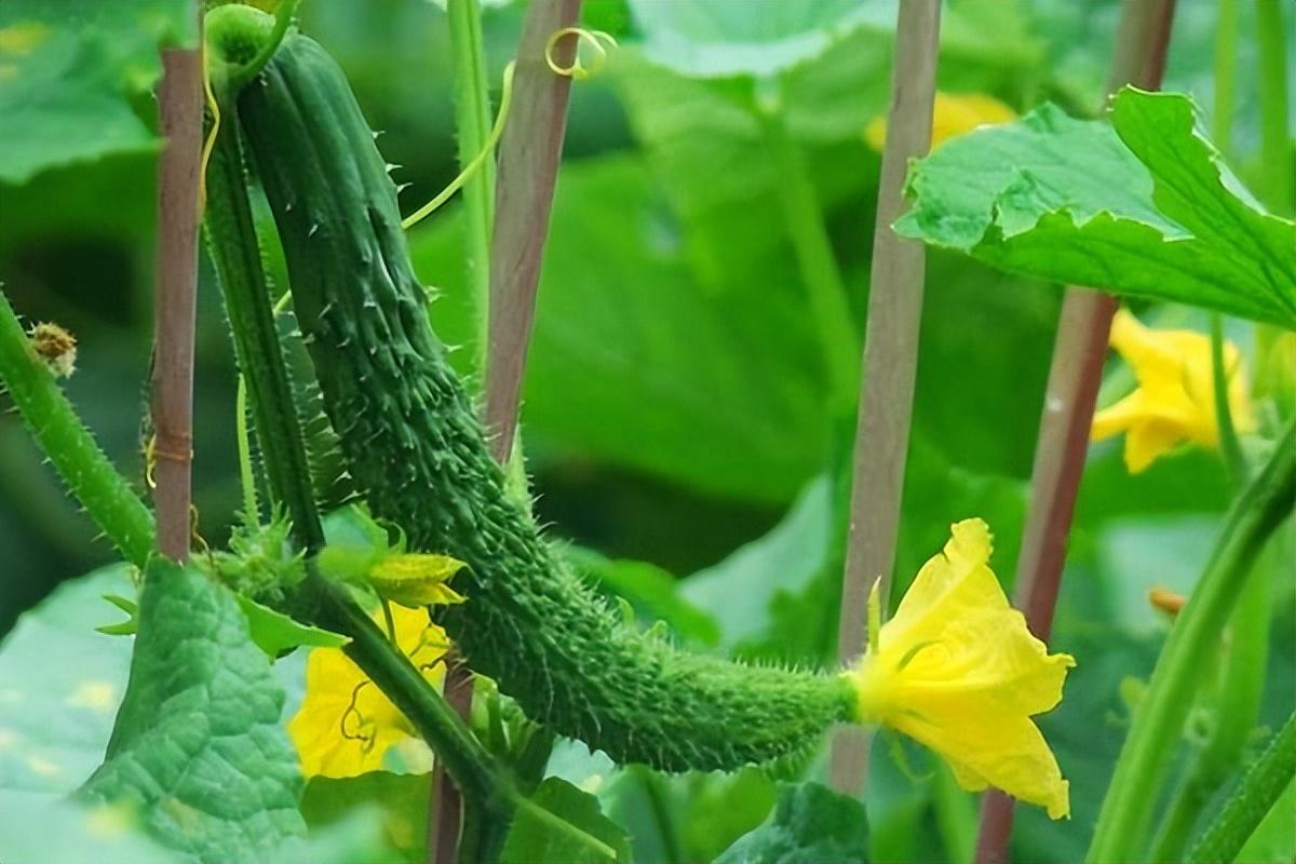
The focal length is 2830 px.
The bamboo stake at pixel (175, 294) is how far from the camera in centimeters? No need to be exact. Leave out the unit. 55
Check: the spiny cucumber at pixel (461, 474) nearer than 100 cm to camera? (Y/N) Y
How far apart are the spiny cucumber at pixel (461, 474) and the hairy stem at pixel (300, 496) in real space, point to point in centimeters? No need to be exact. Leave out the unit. 3
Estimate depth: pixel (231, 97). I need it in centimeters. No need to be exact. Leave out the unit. 56
